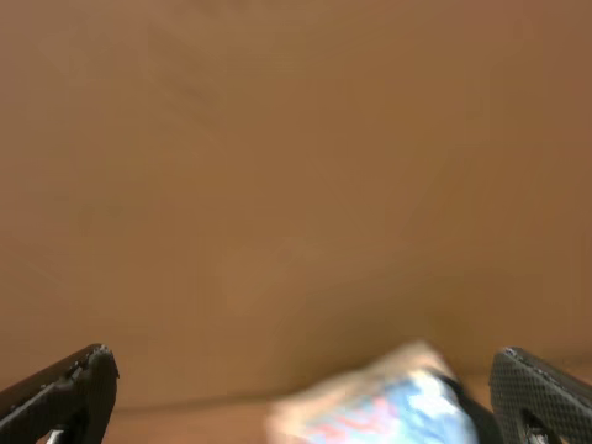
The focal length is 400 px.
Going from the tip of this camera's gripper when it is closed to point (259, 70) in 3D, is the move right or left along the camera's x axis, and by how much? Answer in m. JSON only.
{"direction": "left", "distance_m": 0.033}

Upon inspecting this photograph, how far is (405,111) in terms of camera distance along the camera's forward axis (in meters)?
0.379

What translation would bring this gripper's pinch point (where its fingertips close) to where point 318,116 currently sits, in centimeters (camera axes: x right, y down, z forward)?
(2.0, -13.4, 28.1)

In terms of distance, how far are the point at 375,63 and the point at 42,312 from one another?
0.504m

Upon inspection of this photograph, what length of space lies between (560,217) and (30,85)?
575 millimetres

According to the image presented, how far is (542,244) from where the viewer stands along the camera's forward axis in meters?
0.502

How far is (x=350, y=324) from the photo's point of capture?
57.4cm

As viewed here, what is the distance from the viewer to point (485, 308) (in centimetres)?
57.1

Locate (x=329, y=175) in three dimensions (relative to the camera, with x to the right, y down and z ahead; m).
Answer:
(0.036, -0.048, 0.418)

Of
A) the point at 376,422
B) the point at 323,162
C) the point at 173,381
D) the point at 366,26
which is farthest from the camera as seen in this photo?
the point at 173,381

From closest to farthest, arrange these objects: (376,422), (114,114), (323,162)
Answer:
(114,114) → (323,162) → (376,422)

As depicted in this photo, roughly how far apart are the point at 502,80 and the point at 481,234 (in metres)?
0.192

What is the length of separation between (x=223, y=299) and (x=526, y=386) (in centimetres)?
47.1

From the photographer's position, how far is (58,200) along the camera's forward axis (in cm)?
41.4

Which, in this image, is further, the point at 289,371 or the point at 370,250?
the point at 289,371

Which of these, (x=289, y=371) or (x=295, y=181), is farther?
(x=289, y=371)

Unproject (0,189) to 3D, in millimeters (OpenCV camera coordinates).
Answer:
(-296, -33, 401)

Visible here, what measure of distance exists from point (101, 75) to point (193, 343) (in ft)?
1.257

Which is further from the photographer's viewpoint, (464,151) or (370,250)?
(370,250)

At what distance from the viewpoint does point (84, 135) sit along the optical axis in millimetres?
370

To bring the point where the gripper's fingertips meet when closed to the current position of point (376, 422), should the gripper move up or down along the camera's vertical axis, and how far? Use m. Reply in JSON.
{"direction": "down", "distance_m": 0.198}

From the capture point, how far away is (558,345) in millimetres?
634

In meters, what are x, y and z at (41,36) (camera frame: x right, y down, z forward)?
(-0.201, -0.147, 0.316)

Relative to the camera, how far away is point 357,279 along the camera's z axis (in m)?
0.518

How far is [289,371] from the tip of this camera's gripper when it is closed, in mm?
582

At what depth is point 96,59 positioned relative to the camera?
330 mm

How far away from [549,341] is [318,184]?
0.488 meters
